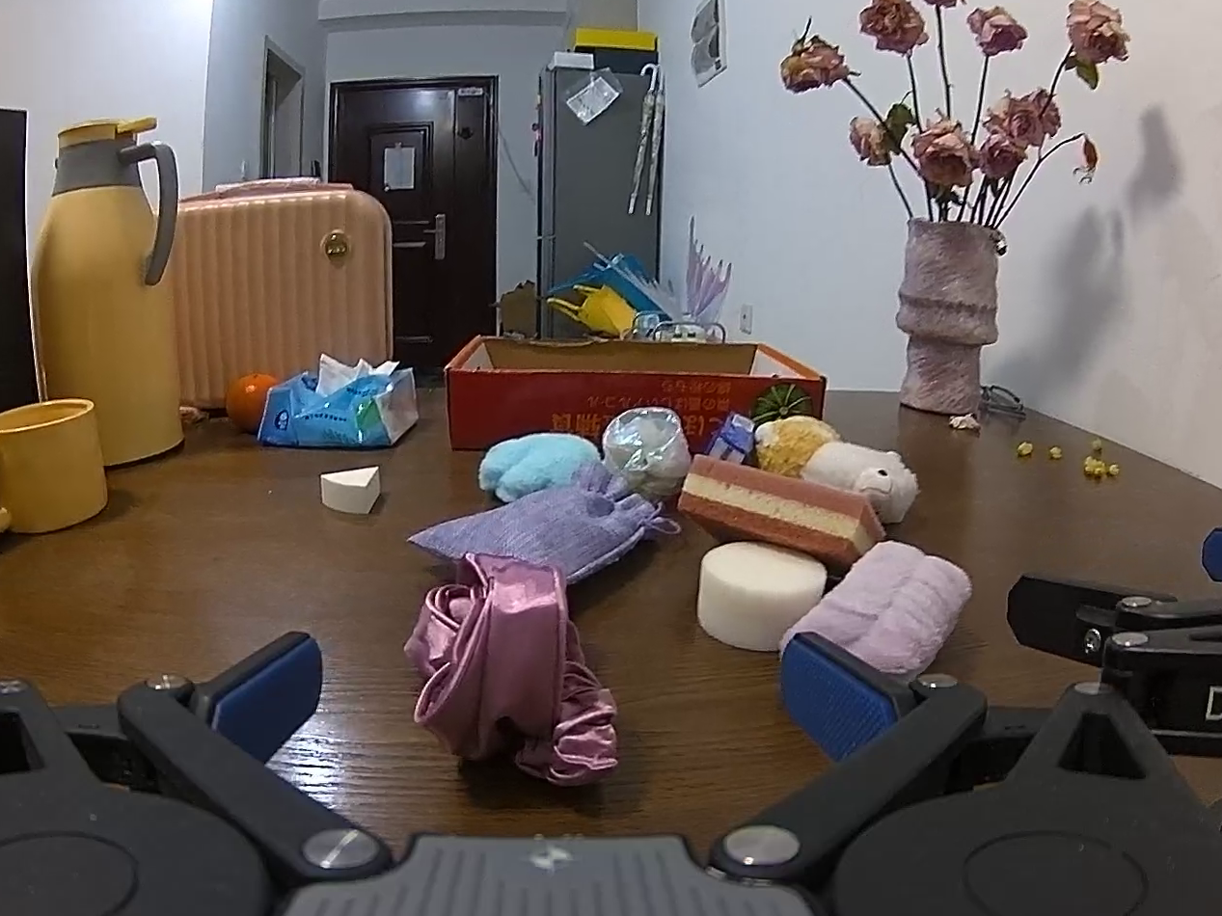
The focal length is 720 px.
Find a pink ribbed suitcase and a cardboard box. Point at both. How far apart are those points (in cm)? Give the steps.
Pink ribbed suitcase: pixel (281, 272), depth: about 68.8 cm
Cardboard box: pixel (511, 390), depth: about 59.0 cm
Difference across the image: about 28.1 cm
Depth difference = 68.8 - 59.0 = 9.8 cm
Total distance = sqrt(difference across the image^2 + depth difference^2) = sqrt(28.1^2 + 9.8^2) = 29.8 cm
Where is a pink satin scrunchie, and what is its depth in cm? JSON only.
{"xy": [496, 646], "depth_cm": 20.6}
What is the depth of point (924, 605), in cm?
26.1
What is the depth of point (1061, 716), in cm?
7.4
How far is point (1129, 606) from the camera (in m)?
0.109
